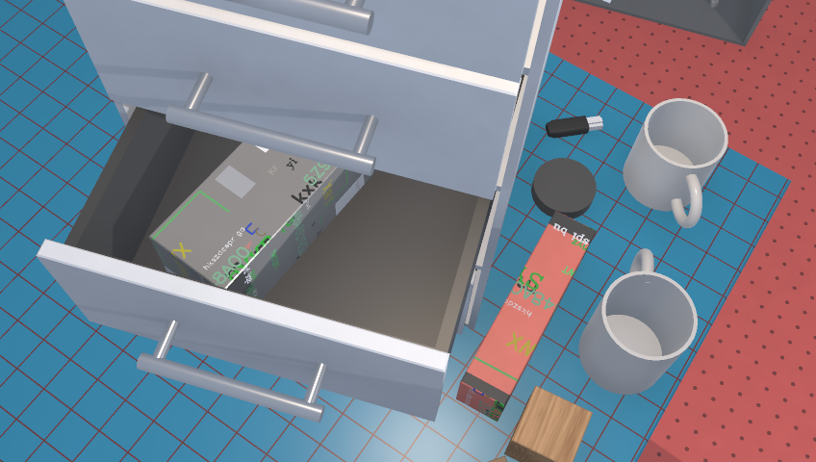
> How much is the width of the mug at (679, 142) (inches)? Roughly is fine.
Approx. 3 inches.
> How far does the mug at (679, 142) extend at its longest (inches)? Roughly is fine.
Approx. 4 inches.
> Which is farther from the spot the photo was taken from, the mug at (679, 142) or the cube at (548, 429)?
The mug.
